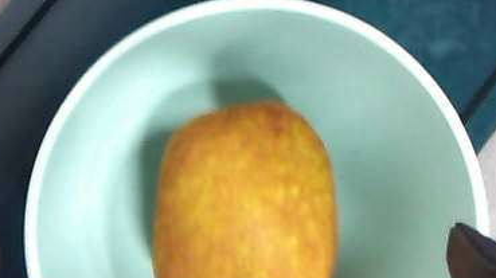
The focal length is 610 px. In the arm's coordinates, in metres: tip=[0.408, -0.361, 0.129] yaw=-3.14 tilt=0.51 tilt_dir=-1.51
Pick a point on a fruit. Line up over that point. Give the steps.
Fruit: pixel (246, 223)
Spot straight below the gripper: (235, 229)
Offset right in the image ≈ 0.003 m
Offset up in the image ≈ 0.001 m
Image right, in the arm's axes = (cos(yaw), sin(yaw)) = (cos(-3.14), sin(-3.14)) = (-1.000, -0.002)
Image up, in the arm's axes = (-sin(yaw), cos(yaw)) = (0.002, -1.000)
Move = offset right × image right + offset up × image up = 0.003 × (-1.000, -0.002) + 0.001 × (0.002, -1.000) = (-0.003, -0.001) m
Goal = tip + move = (0.408, -0.361) + (-0.003, -0.001) = (0.405, -0.362) m
Distance to move = √((-0.003)² + (-0.001)²) = 0.003 m
Lined up already (within 0.02 m)? 0.003 < 0.02, so yes
